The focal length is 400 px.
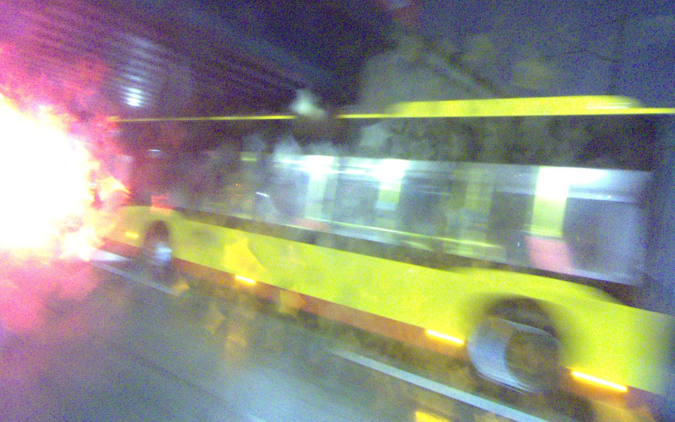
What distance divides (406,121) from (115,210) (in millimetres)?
6072

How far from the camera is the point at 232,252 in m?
5.97

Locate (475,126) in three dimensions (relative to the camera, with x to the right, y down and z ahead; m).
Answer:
(1.50, -0.88, 4.30)

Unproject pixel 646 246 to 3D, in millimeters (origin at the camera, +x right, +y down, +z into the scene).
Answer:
(2640, 295, 3349)

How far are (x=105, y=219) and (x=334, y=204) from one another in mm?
4953

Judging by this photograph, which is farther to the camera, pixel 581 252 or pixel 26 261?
pixel 26 261

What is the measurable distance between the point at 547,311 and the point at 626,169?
148 cm

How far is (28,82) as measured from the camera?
16.8 metres

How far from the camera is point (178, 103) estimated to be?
17.2 meters

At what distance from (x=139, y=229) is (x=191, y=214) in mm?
1351

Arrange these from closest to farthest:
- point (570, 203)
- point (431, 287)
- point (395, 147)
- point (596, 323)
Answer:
point (596, 323) → point (570, 203) → point (431, 287) → point (395, 147)

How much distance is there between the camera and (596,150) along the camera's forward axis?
356 cm

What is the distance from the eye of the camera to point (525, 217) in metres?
3.87

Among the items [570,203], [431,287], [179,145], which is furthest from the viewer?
[179,145]

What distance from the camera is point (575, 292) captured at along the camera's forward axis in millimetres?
3570

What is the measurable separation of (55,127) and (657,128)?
36009 millimetres

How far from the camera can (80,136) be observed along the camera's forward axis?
83.6 ft

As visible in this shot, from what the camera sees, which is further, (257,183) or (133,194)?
(257,183)

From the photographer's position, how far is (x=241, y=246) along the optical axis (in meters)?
5.86

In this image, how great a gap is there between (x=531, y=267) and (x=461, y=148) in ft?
4.48

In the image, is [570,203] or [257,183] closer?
[570,203]

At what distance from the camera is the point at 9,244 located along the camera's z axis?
8.72m

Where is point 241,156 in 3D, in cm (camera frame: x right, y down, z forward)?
(-145, -80, 606)
